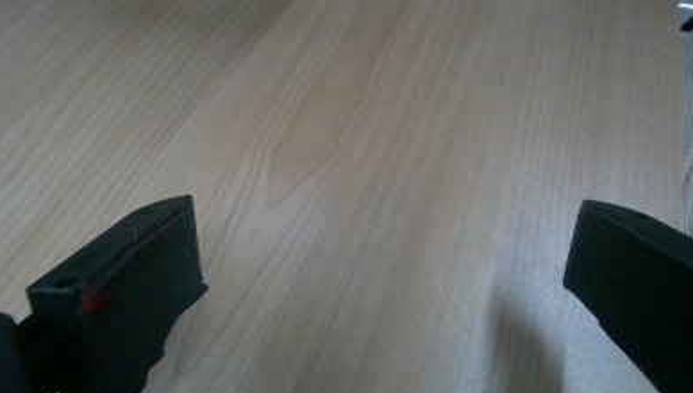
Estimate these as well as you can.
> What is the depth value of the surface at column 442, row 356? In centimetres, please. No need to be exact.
11 cm from the camera.
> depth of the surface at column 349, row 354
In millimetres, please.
The surface at column 349, row 354 sits about 109 mm away.
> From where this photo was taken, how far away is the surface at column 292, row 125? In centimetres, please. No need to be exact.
About 16 cm from the camera.
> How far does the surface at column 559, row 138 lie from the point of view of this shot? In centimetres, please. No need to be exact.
Maybe 14 cm.
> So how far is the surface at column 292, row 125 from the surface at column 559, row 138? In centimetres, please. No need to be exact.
About 10 cm, straight-line.
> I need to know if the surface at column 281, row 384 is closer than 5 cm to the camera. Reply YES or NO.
NO
